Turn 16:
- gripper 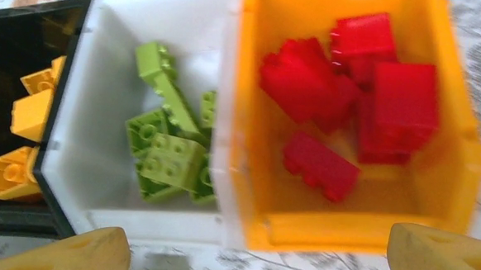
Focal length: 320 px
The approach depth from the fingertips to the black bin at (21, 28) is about 214mm.
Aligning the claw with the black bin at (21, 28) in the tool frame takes 201mm left and 25mm up.
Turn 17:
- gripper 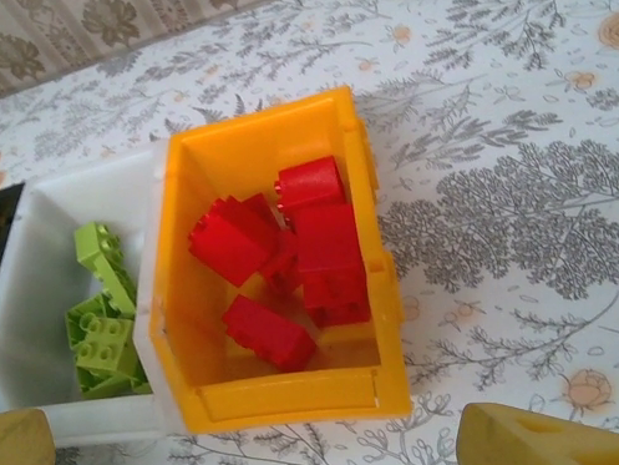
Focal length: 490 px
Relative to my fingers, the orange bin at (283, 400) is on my right.
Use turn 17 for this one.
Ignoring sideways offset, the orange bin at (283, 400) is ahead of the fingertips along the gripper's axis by 121mm.
